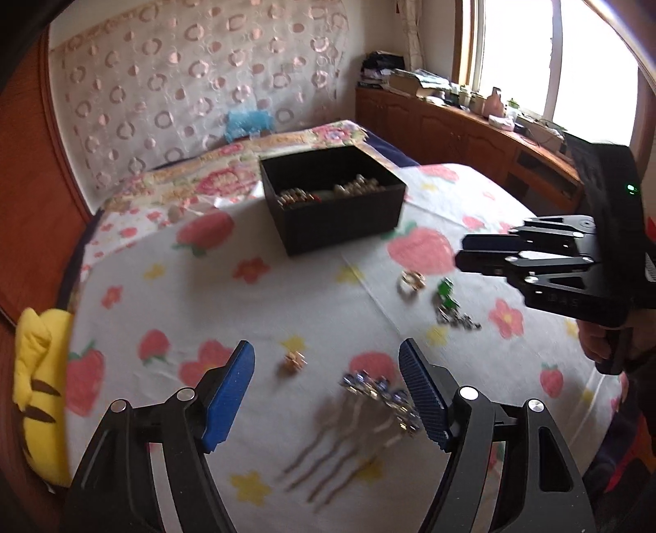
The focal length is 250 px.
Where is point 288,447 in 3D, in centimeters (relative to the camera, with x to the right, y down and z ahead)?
(-2.5, 10.7, 13.3)

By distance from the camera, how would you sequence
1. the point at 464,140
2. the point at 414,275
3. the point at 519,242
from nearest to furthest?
the point at 519,242 < the point at 414,275 < the point at 464,140

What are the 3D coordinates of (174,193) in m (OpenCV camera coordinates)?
(-0.656, -0.364, 0.892)

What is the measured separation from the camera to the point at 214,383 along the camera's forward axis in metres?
0.078

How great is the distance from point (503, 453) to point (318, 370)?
0.516 feet

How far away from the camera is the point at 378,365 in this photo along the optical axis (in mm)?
171

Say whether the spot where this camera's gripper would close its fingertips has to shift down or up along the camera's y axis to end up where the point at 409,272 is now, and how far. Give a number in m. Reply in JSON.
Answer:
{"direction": "up", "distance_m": 0.041}

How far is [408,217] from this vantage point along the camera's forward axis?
287mm

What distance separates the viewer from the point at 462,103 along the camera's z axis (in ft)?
4.156

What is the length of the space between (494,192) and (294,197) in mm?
338

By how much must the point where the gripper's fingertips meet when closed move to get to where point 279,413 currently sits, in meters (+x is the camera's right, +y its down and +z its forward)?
(-0.031, 0.054, 0.017)

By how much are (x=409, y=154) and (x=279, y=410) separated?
1.870 m

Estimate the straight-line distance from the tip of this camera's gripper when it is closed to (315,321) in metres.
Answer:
0.066

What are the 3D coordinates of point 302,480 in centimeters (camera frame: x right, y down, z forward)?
(-1.5, 12.4, 11.8)

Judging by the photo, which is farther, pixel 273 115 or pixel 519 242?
pixel 273 115

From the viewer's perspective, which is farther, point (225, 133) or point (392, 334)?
point (225, 133)

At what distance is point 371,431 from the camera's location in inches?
5.50

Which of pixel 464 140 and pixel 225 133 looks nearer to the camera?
pixel 464 140

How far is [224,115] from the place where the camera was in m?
1.526

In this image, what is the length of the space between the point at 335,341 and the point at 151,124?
2057mm

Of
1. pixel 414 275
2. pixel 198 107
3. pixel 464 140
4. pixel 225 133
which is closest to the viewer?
pixel 414 275

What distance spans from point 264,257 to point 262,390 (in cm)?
13.1

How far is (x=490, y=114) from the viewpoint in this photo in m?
1.067

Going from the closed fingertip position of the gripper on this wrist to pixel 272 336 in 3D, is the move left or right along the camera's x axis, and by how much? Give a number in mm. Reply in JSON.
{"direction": "left", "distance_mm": 42}

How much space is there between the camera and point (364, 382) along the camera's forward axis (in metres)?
0.155

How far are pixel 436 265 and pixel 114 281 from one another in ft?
1.199

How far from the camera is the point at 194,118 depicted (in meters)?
1.408
